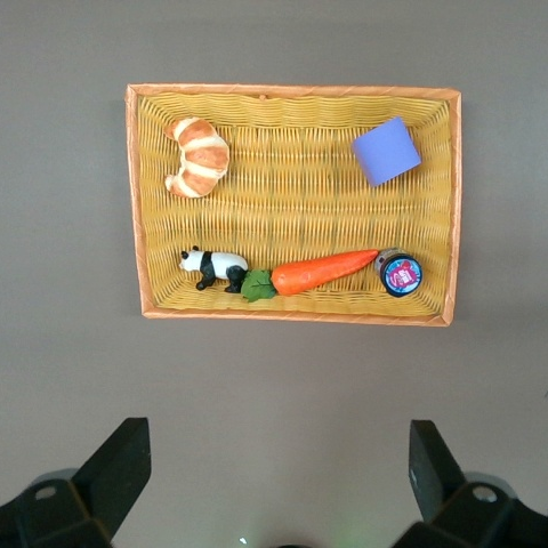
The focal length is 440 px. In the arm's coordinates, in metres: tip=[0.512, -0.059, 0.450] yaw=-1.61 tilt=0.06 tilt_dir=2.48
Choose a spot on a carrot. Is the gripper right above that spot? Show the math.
Carrot: pixel (292, 279)
Where the gripper would land: (310, 283)
Gap right in the picture ≈ -0.022 m
Gap up in the picture ≈ 0.007 m
Picture right, in the arm's axes = (cos(yaw), sin(yaw)) = (cos(-1.61), sin(-1.61)) = (-0.039, -0.999)
Picture up, in the arm's axes = (-sin(yaw), cos(yaw)) = (0.999, -0.039)
Move = gap right × picture right + gap up × picture up = -0.022 × (-0.039, -0.999) + 0.007 × (0.999, -0.039) = (0.008, 0.022) m
New position = tip + move = (0.512, -0.059) + (0.008, 0.022) = (0.520, -0.037) m
Length of the move = √(0.008² + 0.022²) = 0.023 m
Lined up (within 0.02 m)? 0.023 ≥ 0.02, so no
